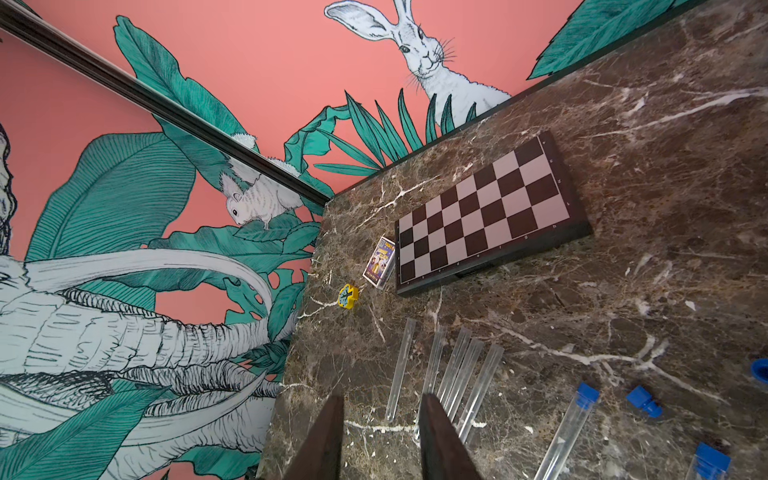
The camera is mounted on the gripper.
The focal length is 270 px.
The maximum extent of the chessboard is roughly 27.5 cm.
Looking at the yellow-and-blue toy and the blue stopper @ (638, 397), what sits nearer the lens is the blue stopper.
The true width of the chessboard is 14.3 cm.
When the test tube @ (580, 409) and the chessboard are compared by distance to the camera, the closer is the test tube.
